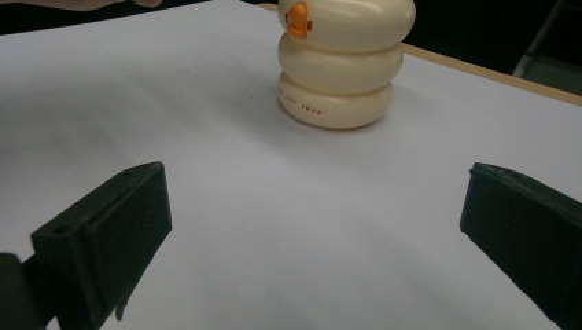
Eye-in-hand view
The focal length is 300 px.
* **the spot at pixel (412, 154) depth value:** 0.231 m
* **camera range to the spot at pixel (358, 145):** 0.238 m
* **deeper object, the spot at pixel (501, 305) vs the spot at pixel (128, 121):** the spot at pixel (128, 121)
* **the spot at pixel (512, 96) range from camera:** 0.312 m
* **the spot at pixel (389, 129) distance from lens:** 0.256 m
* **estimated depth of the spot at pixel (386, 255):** 0.163 m
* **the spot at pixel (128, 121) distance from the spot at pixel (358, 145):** 0.192 m
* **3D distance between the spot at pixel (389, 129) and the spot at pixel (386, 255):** 0.127 m
